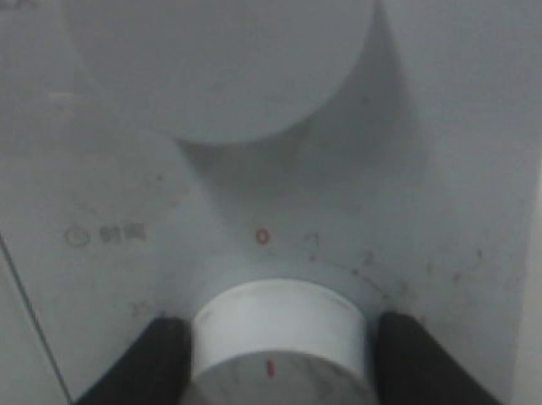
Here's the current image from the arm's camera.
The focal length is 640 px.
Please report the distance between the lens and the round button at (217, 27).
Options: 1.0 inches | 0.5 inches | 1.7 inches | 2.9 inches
2.9 inches
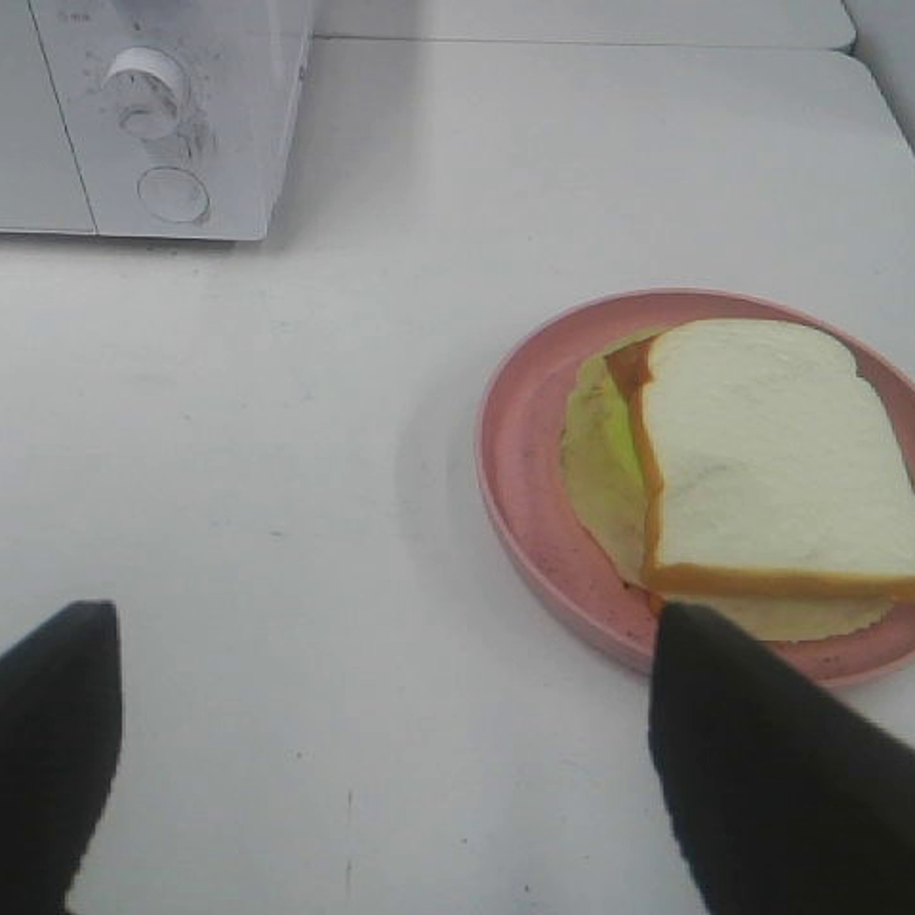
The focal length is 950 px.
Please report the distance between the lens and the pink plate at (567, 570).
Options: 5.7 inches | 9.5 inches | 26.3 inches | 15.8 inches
15.8 inches
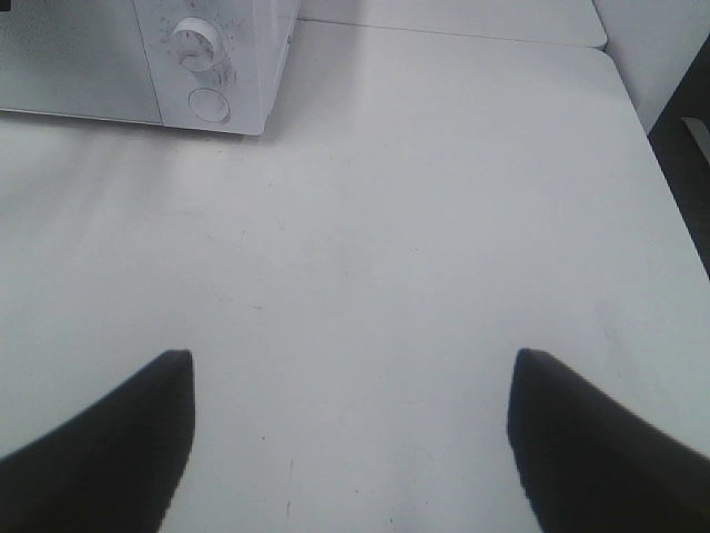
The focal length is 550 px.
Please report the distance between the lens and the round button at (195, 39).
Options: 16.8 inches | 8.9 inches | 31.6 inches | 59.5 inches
16.8 inches
